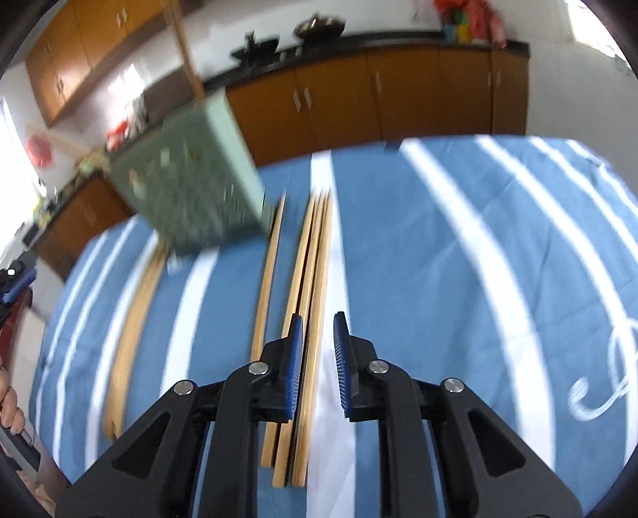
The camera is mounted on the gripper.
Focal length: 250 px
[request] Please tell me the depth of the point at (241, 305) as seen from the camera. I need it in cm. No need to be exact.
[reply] It's about 19 cm away.
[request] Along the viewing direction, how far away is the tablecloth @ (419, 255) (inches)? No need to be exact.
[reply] The depth is 7 in.
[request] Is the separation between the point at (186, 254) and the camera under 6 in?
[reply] No
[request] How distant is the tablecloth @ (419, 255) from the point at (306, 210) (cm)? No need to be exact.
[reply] About 13 cm, straight-line.
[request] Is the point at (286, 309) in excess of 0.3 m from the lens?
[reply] No
